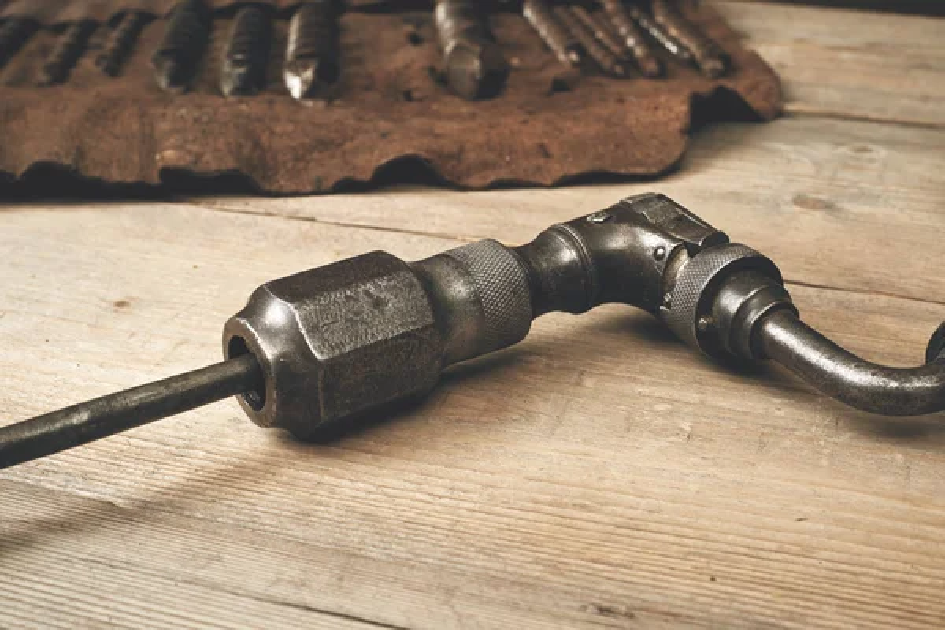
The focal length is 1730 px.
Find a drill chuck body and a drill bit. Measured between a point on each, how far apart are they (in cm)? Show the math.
Drill chuck body: pixel (470, 307), depth ≈ 49.5 cm
Drill bit: pixel (65, 52), depth ≈ 69.3 cm
Gap across the image ≈ 19.2 cm
Depth gap = 69.3 - 49.5 = 19.8 cm
Total distance = √(gap across the image² + depth gap²) = √(19.2² + 19.8²) = 27.6 cm
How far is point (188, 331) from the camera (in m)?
0.54
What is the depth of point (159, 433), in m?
0.49
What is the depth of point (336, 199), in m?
0.63
